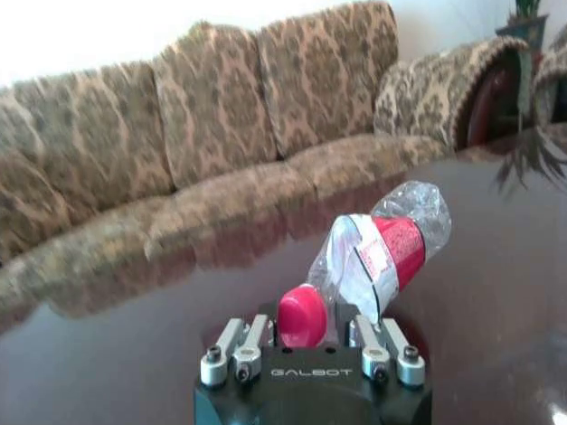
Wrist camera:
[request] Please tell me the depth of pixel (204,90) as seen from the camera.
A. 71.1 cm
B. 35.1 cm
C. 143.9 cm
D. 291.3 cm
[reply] C
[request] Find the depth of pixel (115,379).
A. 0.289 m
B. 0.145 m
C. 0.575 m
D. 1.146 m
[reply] A
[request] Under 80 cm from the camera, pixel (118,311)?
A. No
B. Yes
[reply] B
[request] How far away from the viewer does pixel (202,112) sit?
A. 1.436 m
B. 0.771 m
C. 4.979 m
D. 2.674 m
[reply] A
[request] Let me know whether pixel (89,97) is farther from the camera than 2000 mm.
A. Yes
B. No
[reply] B
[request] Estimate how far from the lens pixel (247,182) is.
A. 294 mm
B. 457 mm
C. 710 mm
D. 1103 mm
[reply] D
